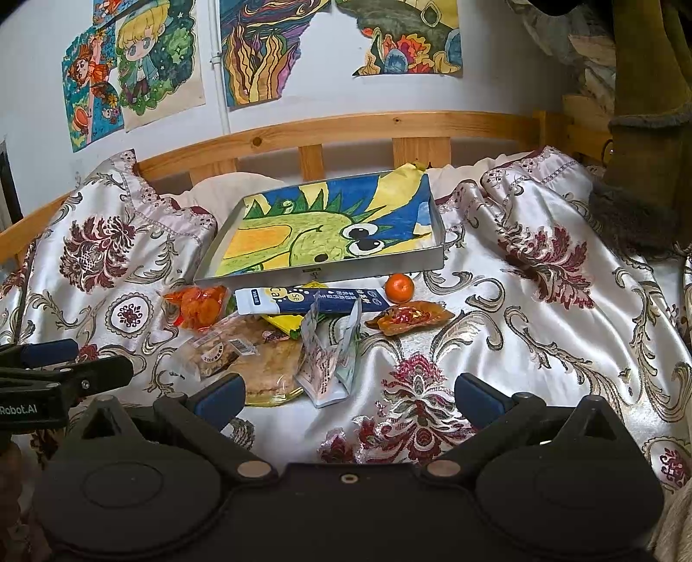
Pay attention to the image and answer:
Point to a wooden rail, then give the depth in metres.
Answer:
(346, 126), 0.568 metres

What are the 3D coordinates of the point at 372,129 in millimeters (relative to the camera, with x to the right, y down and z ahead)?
(43, -329, 570)

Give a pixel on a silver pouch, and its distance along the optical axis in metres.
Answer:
[331,363], 0.265 metres

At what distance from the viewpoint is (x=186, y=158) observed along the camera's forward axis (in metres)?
0.61

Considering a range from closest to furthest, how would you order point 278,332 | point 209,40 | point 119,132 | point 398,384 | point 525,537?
point 525,537 → point 398,384 → point 278,332 → point 209,40 → point 119,132

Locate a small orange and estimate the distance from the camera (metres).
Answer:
[399, 288], 0.363 metres

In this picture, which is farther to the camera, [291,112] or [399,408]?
[291,112]

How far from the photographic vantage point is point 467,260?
0.40 metres

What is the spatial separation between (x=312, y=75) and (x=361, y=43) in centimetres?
12.7

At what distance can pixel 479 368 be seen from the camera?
247 millimetres

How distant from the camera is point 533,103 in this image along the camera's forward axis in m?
0.55

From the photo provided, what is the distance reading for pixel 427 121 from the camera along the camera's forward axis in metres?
0.55

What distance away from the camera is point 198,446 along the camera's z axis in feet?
0.20

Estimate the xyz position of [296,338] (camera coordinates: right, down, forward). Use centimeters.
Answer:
(-5.2, 3.9, 31.0)

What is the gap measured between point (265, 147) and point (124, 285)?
0.39m

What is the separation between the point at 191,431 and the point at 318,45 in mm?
733

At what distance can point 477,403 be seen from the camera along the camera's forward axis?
10.5 cm

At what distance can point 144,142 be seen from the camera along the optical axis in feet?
2.09

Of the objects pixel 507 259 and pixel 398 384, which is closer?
pixel 398 384

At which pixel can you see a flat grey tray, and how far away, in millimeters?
[433, 260], 384 millimeters

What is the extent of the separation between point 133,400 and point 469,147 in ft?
2.31

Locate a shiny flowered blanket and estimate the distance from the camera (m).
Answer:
[541,329], 0.268 m
